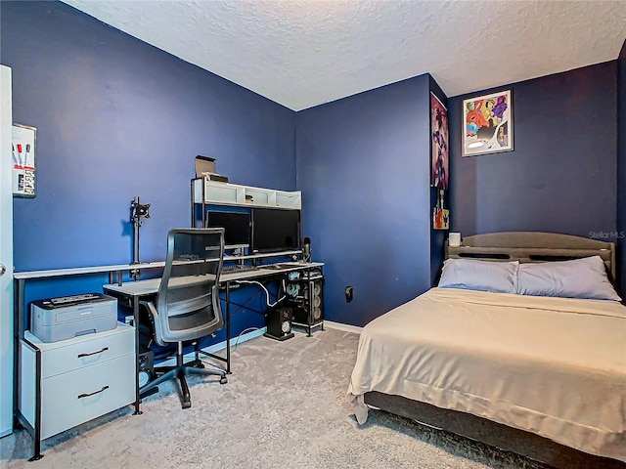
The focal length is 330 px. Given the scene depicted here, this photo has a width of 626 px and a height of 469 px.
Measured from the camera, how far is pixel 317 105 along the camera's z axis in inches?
163

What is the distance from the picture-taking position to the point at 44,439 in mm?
1729

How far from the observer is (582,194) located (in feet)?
10.4

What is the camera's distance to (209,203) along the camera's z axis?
123 inches

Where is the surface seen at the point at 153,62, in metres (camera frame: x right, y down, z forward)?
(-1.34, -1.45, 2.78)

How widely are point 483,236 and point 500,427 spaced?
239 cm

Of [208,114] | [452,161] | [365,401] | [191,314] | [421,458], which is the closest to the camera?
[421,458]

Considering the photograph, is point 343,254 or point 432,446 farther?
point 343,254

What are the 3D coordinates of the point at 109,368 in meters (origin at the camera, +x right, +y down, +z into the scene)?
(-1.21, 0.80, 1.96)

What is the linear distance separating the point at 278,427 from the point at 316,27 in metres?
2.76

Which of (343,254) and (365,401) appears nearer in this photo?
(365,401)

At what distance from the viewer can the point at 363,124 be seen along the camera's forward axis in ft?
12.4

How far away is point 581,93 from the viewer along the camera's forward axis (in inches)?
125

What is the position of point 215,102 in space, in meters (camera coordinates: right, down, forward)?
(-0.97, -1.32, 3.30)

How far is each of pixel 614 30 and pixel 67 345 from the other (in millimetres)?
4344

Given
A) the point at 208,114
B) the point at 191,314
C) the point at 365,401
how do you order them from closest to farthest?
the point at 365,401 → the point at 191,314 → the point at 208,114

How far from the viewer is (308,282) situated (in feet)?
12.1

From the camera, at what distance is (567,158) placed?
3229 millimetres

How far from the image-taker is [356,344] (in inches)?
131

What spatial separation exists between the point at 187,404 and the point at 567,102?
13.8ft

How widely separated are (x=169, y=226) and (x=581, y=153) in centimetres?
389

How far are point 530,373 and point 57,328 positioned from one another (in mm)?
2417
